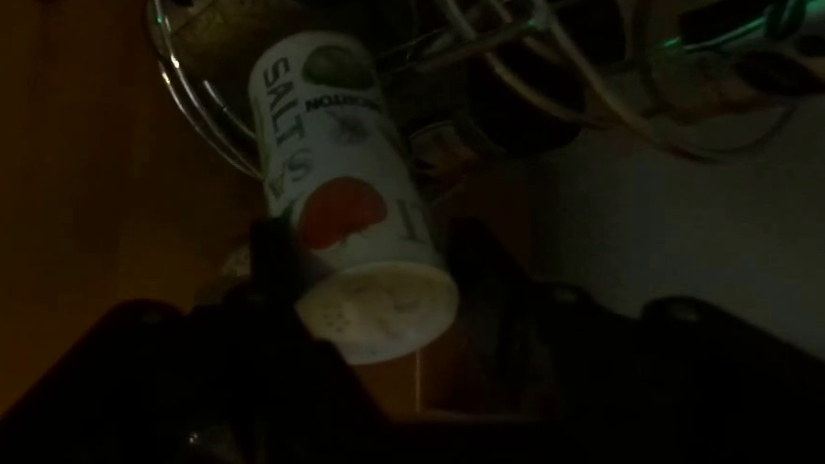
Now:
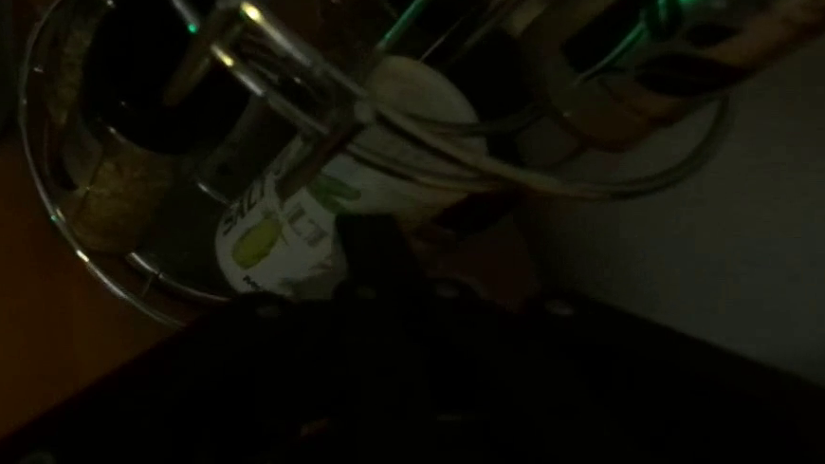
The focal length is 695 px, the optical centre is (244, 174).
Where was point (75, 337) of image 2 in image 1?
[135, 137]
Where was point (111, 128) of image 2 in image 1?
out of view
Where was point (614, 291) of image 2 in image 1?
[592, 250]
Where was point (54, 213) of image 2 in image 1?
[162, 20]
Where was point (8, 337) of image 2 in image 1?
[78, 117]
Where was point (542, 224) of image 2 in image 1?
[552, 174]
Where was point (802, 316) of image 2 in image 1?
[746, 317]
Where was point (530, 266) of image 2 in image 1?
[528, 206]
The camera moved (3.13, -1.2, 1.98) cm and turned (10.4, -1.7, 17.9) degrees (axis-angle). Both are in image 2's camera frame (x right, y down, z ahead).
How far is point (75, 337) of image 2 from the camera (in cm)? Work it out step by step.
Match in image 1: (135, 137)
Lens distortion: small
Corrected for the turn = (135, 137) rotated by (-10.4, 1.7, -17.9) degrees = (168, 294)
Shift in x = 168 - 75 = 93 px
Pixels from centre = 168 - 244 = -76 px
Depth = (focal length * move right - pixels from centre * move ahead) / shift = (695 * 3.13 - (-76) * 1.98) / 93 = (2175.35 - (-150.48)) / 93 = 2325.83 / 93 = 25.0 cm
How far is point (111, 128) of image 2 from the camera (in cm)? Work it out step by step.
Match in image 1: out of view, so can't triangulate
Depth: about 18.3 cm
